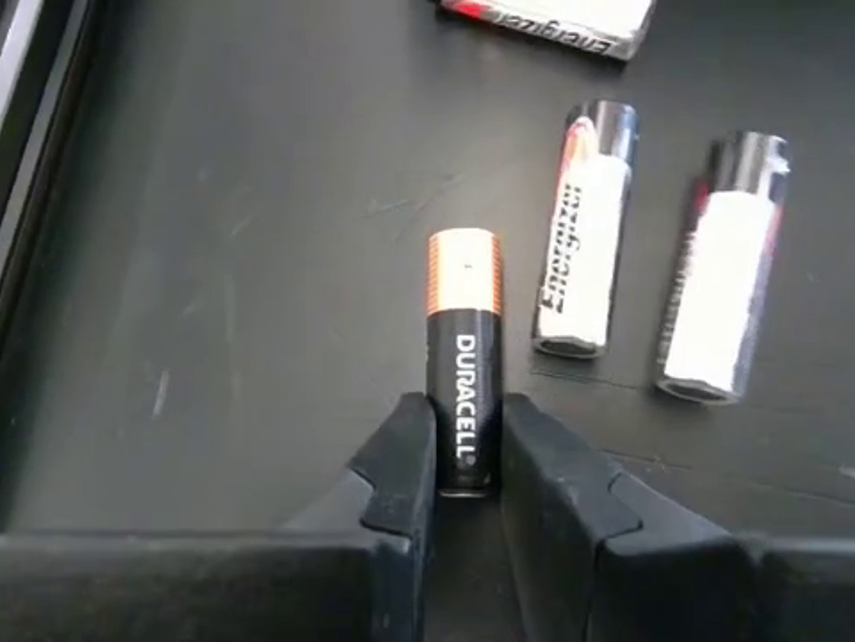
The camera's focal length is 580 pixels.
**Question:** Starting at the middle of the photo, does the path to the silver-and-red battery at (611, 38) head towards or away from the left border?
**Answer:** away from

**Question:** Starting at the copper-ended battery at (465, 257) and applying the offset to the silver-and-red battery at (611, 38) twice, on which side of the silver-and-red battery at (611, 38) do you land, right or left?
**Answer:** right

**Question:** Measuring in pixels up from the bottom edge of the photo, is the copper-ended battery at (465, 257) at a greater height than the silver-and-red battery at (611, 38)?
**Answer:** no

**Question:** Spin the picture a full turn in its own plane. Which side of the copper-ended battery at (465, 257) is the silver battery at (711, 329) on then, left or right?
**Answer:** right

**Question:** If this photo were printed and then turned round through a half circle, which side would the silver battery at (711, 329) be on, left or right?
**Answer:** left

